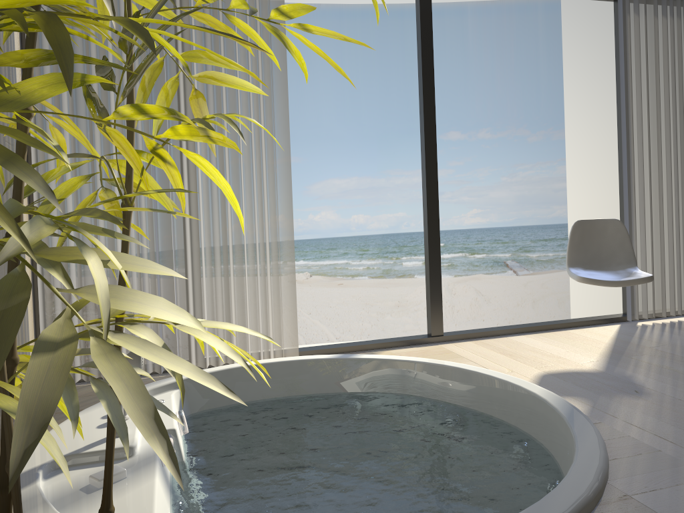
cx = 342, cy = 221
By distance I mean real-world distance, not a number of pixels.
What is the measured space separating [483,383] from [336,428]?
57 cm

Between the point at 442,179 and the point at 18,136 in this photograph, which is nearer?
the point at 18,136

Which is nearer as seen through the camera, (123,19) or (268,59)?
(123,19)

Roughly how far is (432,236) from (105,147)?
5.86ft

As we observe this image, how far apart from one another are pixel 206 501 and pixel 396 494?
51 centimetres

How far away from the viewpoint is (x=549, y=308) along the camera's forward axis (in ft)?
45.8

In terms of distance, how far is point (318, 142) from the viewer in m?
13.7

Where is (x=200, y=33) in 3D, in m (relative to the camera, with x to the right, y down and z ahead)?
(-0.69, -0.92, 2.88)

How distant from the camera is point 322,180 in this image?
1369 cm

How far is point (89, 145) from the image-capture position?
0.75 m

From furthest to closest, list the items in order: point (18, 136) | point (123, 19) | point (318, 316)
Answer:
point (318, 316) → point (18, 136) → point (123, 19)

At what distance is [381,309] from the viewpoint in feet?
45.7

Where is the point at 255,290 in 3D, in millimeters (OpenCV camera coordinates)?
(-433, 347, 2962)

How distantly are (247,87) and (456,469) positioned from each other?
52.9 inches

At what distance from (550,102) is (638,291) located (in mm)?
11092

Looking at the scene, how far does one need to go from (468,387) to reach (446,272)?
11.9 metres

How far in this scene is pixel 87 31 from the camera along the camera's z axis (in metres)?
0.41

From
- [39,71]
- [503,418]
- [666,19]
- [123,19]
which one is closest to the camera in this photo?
[123,19]

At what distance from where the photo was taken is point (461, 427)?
204 cm

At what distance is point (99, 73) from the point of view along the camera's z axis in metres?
0.45

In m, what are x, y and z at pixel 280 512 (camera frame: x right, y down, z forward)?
(-0.16, 0.74, 1.51)

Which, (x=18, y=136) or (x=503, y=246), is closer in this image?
(x=18, y=136)

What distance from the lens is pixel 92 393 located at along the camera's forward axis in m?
2.23
